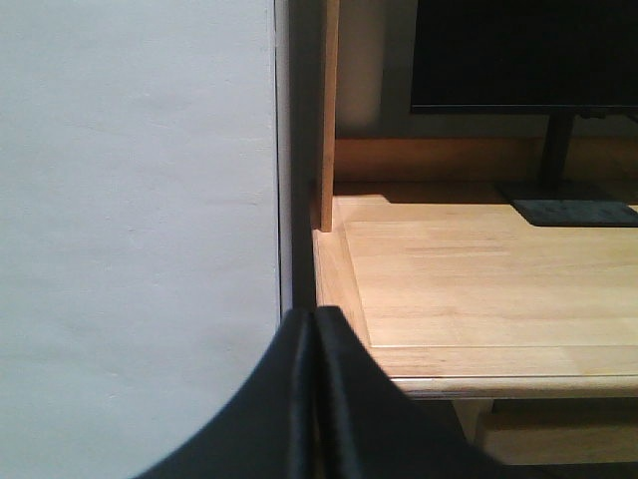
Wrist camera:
Input: Let me know the depth of the point at (x=139, y=217).
Output: 687 millimeters
Input: I'm trying to figure out how much farther back the point at (x=496, y=171) is than the point at (x=617, y=229). Any idea?
Output: 184 millimeters
Input: camera to the point at (x=222, y=358) longer than camera to the point at (x=554, y=260)? True or false?
Output: true
